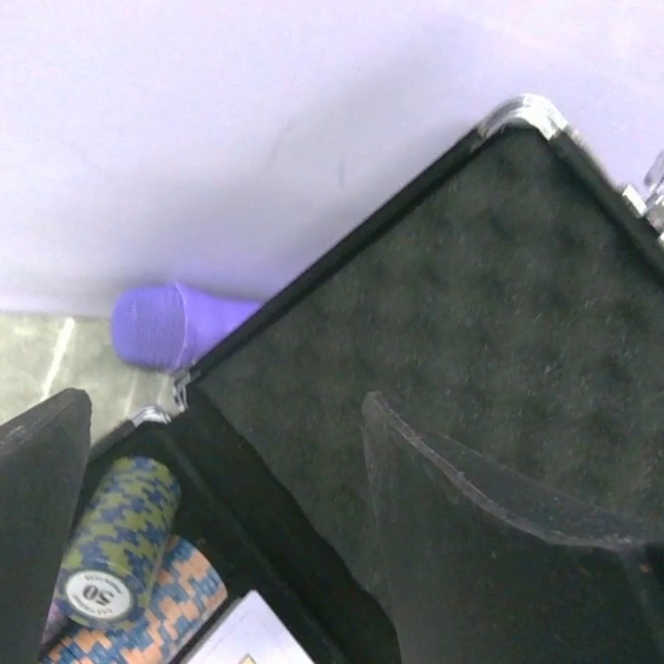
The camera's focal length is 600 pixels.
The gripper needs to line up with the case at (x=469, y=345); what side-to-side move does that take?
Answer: About 9.5 centimeters right.
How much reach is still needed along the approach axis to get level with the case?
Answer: Around 6.9 centimeters forward.
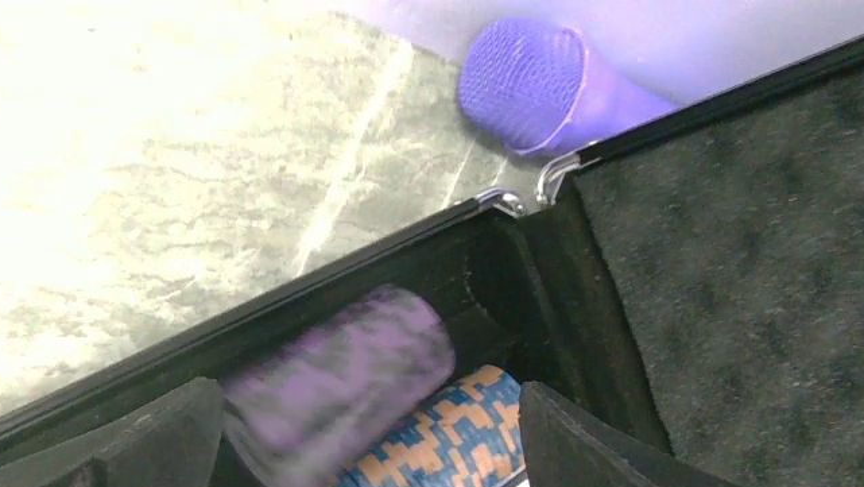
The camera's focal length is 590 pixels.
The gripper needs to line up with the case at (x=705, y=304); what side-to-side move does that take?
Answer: About 11.7 centimeters right.
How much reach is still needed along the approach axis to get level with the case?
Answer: Around 5.6 centimeters forward.
